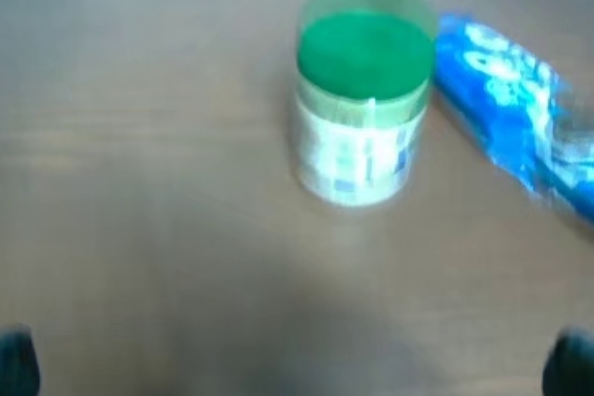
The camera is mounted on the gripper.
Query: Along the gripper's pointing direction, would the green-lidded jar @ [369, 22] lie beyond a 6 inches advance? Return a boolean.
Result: True
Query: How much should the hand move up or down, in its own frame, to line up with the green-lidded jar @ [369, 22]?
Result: Up 0.022 metres
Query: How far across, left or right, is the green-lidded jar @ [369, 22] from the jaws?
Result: Right 0.042 metres
